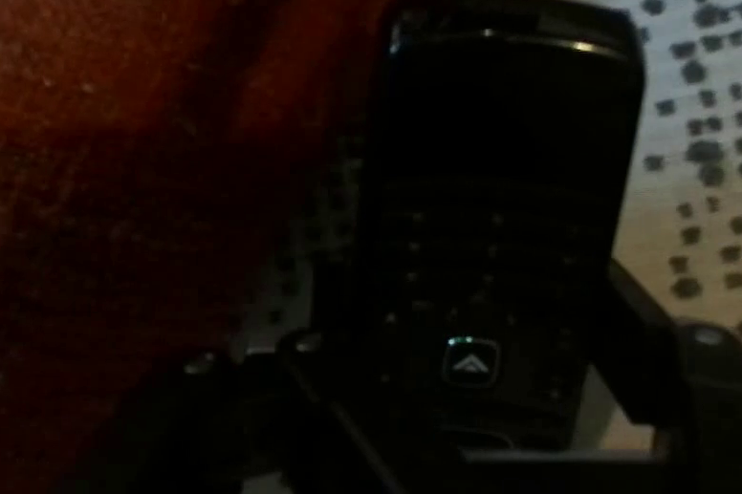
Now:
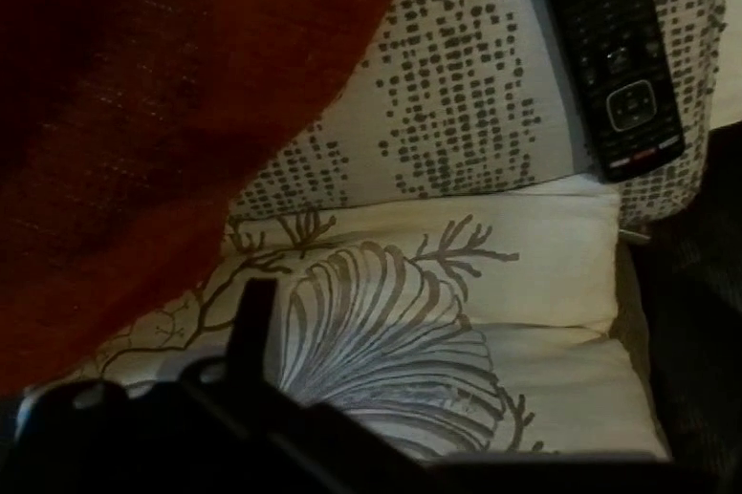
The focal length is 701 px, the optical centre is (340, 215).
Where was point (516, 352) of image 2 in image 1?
out of view
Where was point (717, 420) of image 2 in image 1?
on the gripper
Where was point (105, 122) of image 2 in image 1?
out of view
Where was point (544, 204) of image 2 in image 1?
out of view
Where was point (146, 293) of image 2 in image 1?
out of view
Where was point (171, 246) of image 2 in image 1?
out of view
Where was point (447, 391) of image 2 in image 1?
out of view
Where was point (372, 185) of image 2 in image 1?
out of view
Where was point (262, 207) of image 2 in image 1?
out of view
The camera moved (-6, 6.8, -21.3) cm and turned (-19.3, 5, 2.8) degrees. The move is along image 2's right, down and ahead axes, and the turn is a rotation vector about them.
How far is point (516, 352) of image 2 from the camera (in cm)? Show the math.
In image 1: out of view, so can't triangulate
Depth by eye ≈ 43.0 cm
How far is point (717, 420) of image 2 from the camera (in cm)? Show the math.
In image 1: it moves with the camera, so can't triangulate
Depth by eye ≈ 13.6 cm
